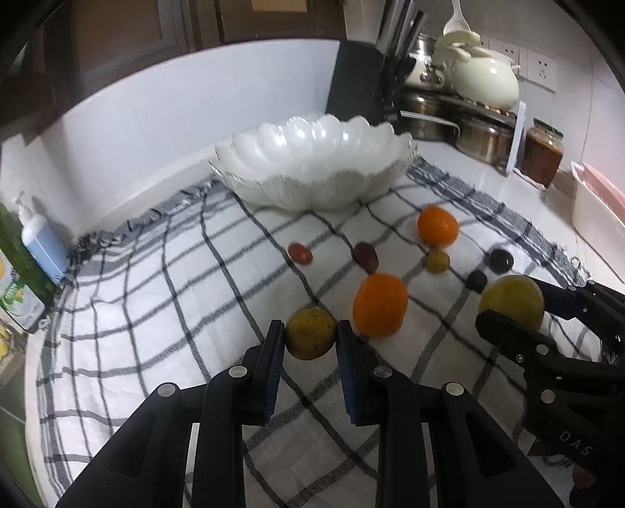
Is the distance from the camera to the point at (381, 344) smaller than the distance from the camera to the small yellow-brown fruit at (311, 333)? No.
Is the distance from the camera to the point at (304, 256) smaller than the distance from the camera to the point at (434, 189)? Yes.
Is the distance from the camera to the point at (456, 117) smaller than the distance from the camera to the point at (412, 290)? No.
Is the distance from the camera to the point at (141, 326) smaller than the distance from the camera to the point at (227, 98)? Yes.
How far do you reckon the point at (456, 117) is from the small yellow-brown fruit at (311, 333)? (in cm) 54 centimeters.
